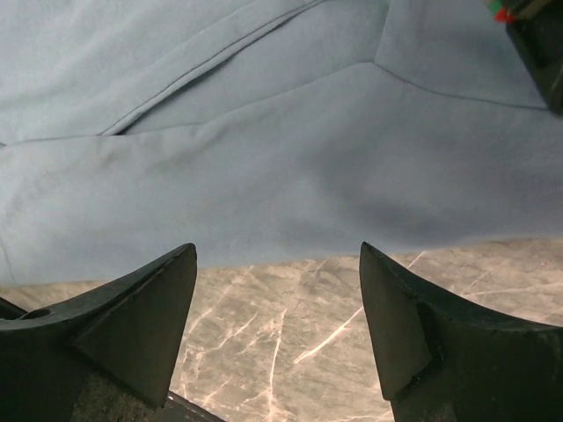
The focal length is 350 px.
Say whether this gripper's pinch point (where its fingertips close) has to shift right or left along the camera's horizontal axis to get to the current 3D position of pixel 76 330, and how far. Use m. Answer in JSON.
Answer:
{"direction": "left", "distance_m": 0.036}

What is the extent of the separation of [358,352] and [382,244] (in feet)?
0.289

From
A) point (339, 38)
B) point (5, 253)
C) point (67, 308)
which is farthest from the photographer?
point (5, 253)

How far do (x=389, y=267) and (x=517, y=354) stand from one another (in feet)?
0.212

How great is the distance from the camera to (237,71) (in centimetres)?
21.9

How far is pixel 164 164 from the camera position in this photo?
259 millimetres

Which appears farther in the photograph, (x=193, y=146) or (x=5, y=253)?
(x=5, y=253)

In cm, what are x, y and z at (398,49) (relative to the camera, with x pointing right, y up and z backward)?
(6.0, 8.6, -18.6)

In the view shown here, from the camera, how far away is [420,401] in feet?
0.262

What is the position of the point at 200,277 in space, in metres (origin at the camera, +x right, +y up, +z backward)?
(-0.072, -0.055, -0.280)

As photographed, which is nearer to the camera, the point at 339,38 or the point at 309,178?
the point at 339,38

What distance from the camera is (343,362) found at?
26.0 centimetres

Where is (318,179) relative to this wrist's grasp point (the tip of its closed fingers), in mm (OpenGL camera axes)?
(25, 37, -73)

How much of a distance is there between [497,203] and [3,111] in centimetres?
38.8

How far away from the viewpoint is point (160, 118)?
0.812 ft

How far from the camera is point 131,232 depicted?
290mm

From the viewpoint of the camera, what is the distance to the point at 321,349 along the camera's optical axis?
26.3 centimetres

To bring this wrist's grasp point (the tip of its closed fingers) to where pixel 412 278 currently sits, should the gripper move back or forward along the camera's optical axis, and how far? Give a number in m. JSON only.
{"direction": "back", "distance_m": 0.047}

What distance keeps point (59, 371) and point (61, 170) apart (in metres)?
0.287

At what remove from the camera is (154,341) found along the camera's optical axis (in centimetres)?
10.4

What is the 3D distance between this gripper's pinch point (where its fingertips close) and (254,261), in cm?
11.2

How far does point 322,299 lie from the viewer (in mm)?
249

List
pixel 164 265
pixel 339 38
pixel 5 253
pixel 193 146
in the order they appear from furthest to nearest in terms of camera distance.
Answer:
pixel 5 253 → pixel 193 146 → pixel 339 38 → pixel 164 265

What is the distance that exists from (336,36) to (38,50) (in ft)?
0.767

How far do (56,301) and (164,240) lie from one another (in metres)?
0.173

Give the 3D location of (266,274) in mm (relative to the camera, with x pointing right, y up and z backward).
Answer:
(-16, -49, -258)

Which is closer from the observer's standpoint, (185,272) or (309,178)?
(185,272)
